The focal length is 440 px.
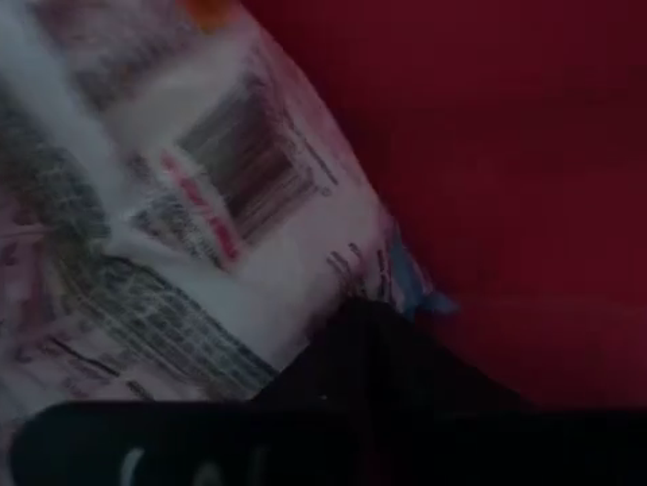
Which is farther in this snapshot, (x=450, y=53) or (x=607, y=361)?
(x=607, y=361)

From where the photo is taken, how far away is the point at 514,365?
130 mm

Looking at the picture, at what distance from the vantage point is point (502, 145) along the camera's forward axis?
0.102 metres

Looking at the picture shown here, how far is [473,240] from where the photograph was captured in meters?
0.117

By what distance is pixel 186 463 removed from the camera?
3.5cm

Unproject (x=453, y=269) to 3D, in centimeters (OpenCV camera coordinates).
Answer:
(3.7, 0.8, 12.4)

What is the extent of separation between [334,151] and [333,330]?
0.150 feet

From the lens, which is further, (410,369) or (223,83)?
(223,83)

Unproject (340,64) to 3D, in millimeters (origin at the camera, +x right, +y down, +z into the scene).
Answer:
(4, -44, 108)

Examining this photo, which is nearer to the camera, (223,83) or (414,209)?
(223,83)

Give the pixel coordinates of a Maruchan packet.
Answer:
[151, 231]

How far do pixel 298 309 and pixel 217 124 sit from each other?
46 mm

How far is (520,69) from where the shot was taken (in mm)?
92

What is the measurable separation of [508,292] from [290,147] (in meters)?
0.072

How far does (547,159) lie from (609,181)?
14 millimetres

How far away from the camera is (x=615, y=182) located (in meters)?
0.096

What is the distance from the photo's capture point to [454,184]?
0.112 meters

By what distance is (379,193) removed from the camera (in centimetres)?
12.1
